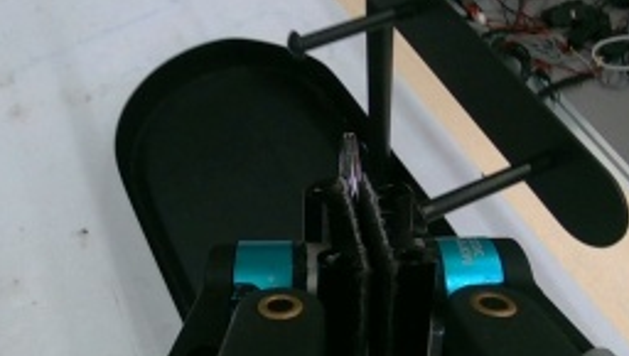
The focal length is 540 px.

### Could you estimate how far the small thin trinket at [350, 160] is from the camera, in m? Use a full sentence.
The picture puts the small thin trinket at [350, 160] at a depth of 0.122 m.

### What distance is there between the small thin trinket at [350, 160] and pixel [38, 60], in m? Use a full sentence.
The actual distance between the small thin trinket at [350, 160] and pixel [38, 60] is close to 0.387 m.

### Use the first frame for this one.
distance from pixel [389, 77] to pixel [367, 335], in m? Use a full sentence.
Between pixel [389, 77] and pixel [367, 335], the distance is 0.179 m.

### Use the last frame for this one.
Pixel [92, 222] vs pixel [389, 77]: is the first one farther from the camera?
Yep

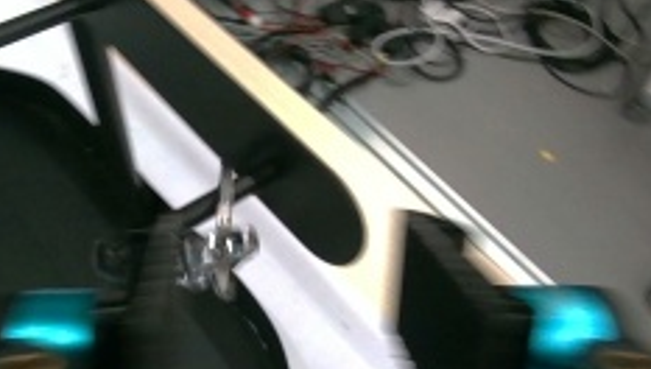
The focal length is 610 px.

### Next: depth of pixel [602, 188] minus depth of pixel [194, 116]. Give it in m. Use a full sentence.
With pixel [194, 116] set to zero depth, pixel [602, 188] sits at 1.208 m.

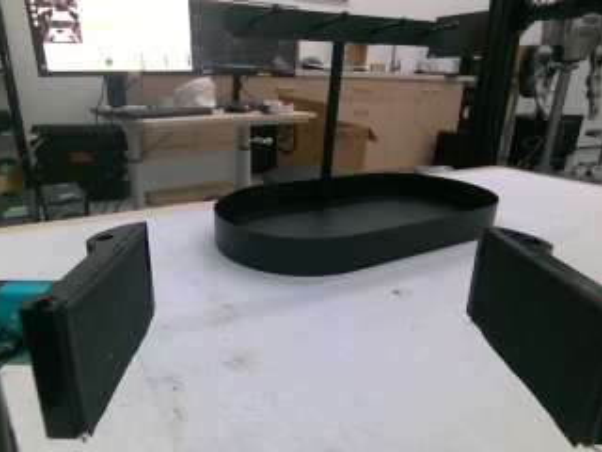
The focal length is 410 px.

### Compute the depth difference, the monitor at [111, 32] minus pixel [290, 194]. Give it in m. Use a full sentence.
The extra depth of the monitor at [111, 32] over pixel [290, 194] is 0.884 m.

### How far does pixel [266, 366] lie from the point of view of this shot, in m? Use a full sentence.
The distance between the lens and pixel [266, 366] is 0.211 m.

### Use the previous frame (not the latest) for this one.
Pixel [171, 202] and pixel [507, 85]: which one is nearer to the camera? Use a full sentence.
The nearer to the camera, of pixel [171, 202] and pixel [507, 85], is pixel [171, 202].

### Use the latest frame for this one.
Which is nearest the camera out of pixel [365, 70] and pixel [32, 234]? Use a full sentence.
Between pixel [365, 70] and pixel [32, 234], the one closer to the camera is pixel [32, 234].

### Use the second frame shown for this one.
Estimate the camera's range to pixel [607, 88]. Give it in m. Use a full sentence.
Seen from the camera, pixel [607, 88] lies at a depth of 1.515 m.

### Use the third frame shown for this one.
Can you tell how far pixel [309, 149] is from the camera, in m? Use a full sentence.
Measured from the camera, pixel [309, 149] is 2.213 m away.

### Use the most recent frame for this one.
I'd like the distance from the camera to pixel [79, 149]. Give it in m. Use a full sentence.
From the lens, pixel [79, 149] is about 2.139 m away.

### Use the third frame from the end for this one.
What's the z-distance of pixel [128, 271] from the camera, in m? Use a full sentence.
The distance from the camera to pixel [128, 271] is 0.323 m.

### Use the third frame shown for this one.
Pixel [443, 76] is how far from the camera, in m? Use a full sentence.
The distance from the camera to pixel [443, 76] is 2.861 m.

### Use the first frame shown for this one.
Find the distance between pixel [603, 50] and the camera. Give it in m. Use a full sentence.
The distance from the camera to pixel [603, 50] is 1.313 m.

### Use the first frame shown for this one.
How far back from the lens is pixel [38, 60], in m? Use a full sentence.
Seen from the camera, pixel [38, 60] lies at a depth of 0.421 m.

